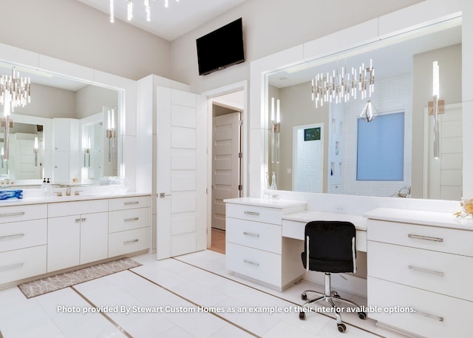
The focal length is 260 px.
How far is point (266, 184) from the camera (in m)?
3.287
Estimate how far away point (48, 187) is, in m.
3.211
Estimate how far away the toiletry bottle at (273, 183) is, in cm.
321.5
